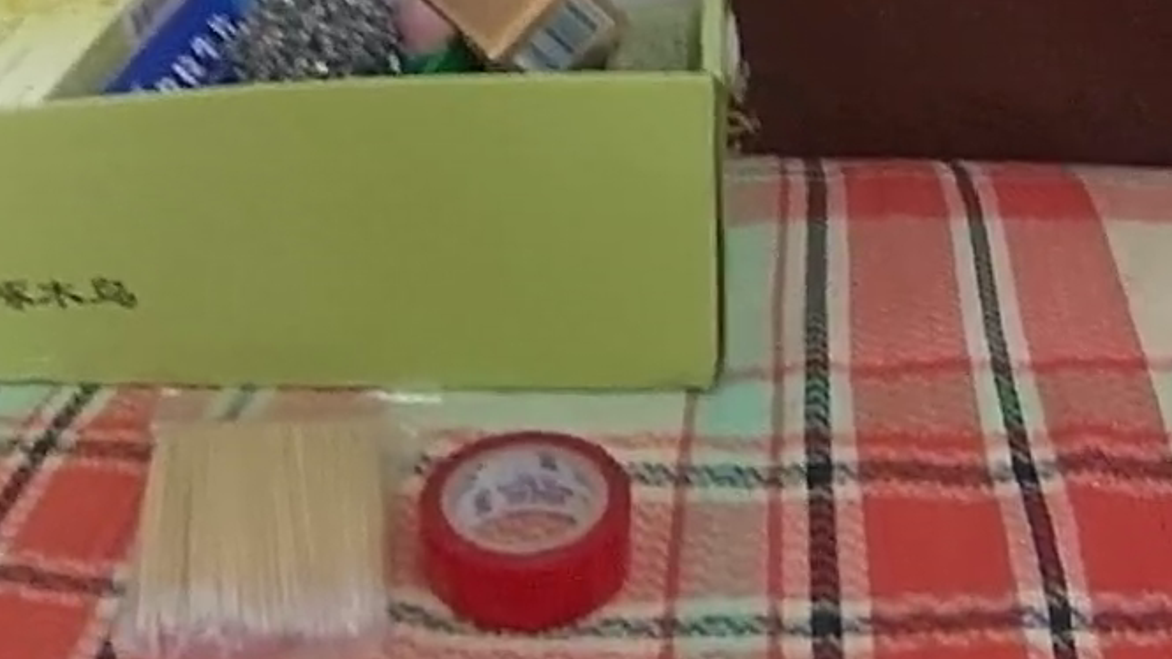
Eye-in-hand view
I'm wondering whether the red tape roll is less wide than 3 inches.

yes

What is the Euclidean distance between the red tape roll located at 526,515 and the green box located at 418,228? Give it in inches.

approx. 3.2 inches

